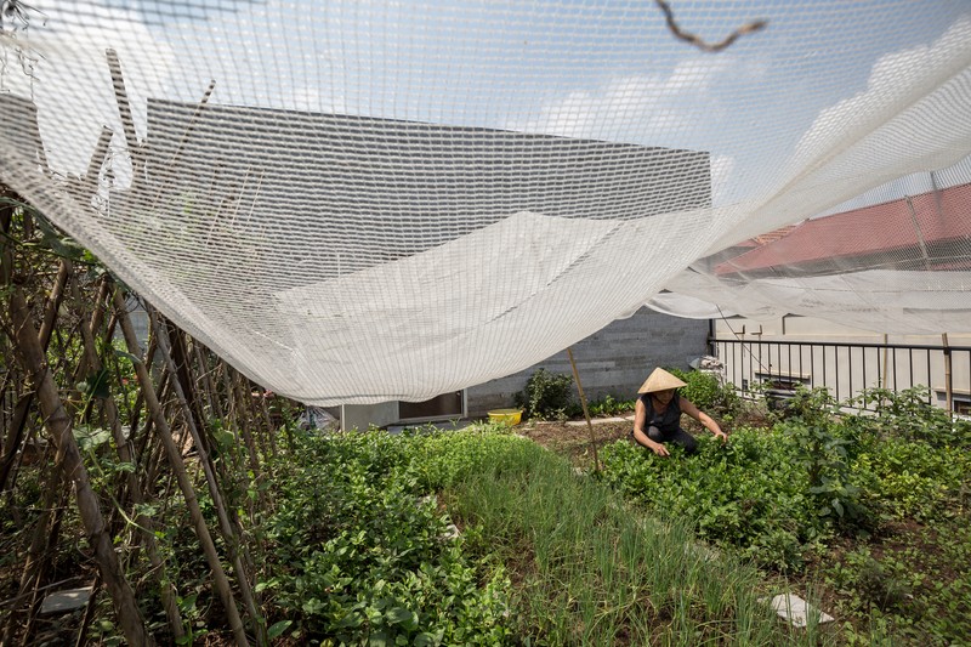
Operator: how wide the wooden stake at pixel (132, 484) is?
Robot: about 0.05 meters
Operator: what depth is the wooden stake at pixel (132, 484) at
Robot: about 2.24 meters
